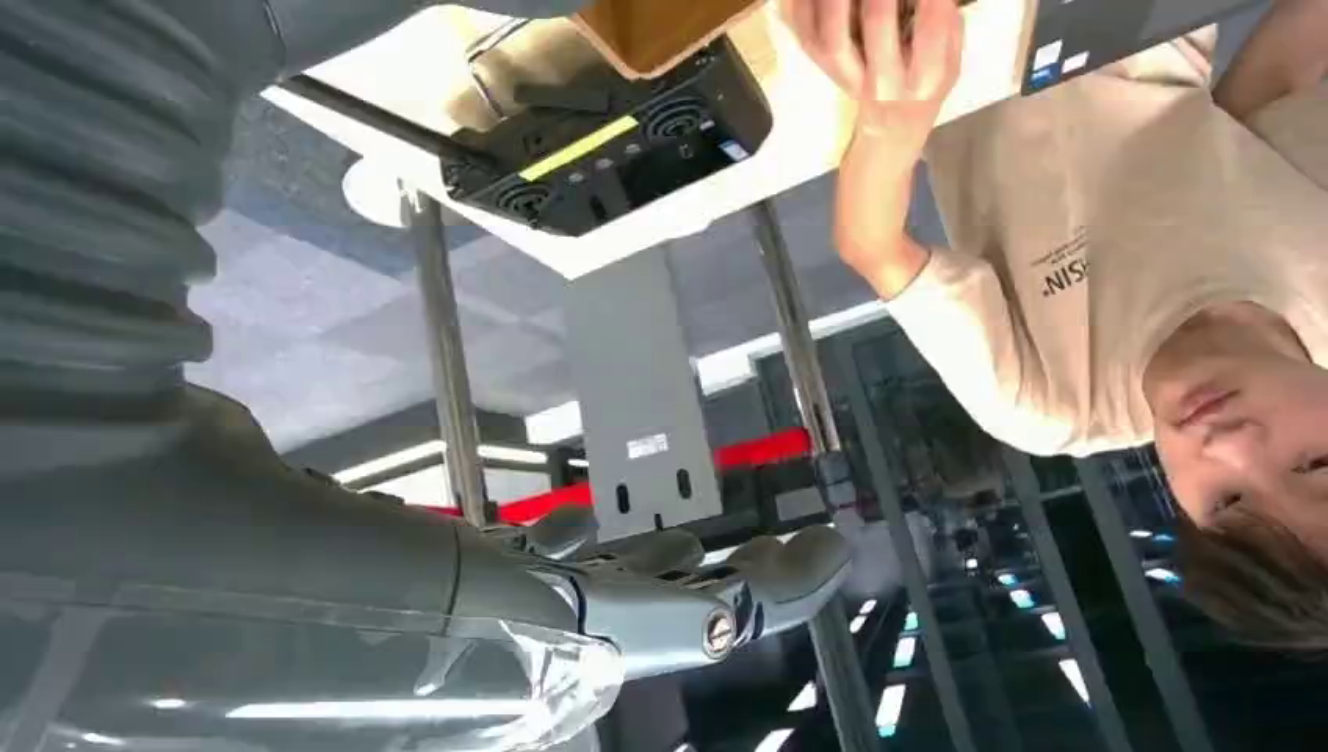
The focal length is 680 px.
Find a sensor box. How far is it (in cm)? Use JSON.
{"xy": [613, 138], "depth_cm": 38.4}
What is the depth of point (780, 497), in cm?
107.4
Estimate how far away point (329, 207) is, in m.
1.736
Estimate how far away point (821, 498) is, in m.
1.036
